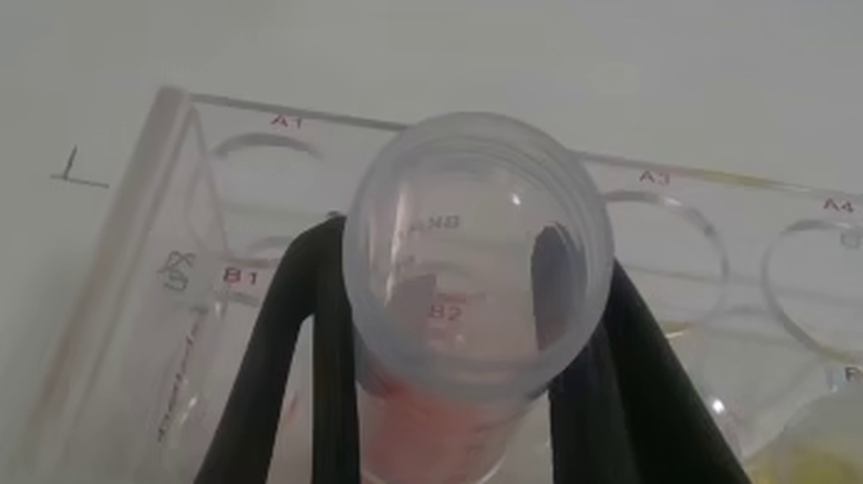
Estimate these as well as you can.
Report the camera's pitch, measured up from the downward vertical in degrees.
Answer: 34
